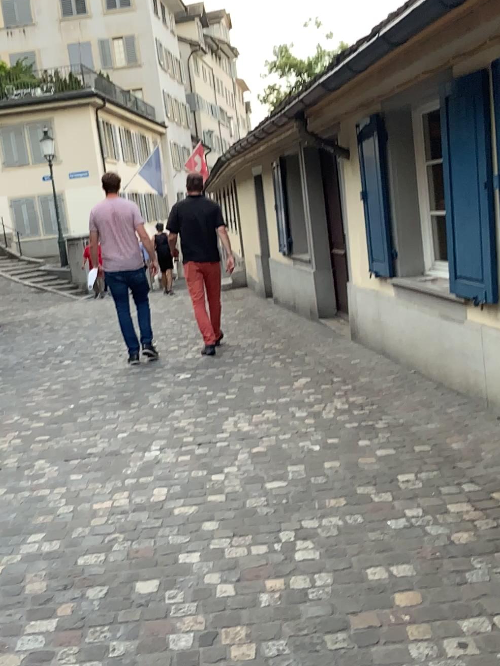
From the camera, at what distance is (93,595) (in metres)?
3.03

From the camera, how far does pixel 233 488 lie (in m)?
3.96

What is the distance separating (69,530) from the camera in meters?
3.65

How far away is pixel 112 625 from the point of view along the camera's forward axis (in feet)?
9.19

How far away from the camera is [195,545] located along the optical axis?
337cm

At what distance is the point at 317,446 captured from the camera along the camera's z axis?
448 centimetres

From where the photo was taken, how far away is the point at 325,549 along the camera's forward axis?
321 centimetres

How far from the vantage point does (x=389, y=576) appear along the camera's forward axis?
2948 millimetres

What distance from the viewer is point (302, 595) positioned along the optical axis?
288 cm
